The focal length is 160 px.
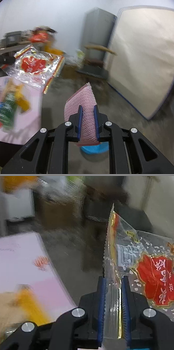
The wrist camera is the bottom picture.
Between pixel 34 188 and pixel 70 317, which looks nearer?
pixel 70 317

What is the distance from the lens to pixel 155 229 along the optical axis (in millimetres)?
1440

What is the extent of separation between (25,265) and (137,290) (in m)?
0.376

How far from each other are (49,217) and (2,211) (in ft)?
2.376

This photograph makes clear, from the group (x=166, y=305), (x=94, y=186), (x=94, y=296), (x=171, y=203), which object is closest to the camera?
(x=94, y=296)

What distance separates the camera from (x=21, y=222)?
1558mm

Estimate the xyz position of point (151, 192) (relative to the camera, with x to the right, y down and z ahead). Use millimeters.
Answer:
(614, -676, 1365)

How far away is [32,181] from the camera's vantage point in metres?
1.551

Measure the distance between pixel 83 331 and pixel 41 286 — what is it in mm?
344

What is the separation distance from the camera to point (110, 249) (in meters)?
0.148

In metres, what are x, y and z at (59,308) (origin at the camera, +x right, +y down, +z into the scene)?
(-0.063, 0.105, 0.359)

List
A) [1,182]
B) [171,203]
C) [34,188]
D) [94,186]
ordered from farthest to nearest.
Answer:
[34,188], [94,186], [171,203], [1,182]

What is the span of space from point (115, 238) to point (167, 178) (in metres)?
1.431

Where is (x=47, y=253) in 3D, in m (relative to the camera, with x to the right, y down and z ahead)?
(-0.309, -0.070, 1.252)

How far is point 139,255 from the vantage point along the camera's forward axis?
156mm

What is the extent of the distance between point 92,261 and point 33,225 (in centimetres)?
76.2

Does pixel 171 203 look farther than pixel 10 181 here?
No

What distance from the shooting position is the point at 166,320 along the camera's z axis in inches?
2.93

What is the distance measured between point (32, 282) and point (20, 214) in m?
1.345

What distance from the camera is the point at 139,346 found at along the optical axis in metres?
0.073

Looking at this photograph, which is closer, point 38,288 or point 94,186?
point 38,288

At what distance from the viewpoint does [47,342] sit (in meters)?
0.073

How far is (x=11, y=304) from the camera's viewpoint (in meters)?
0.270
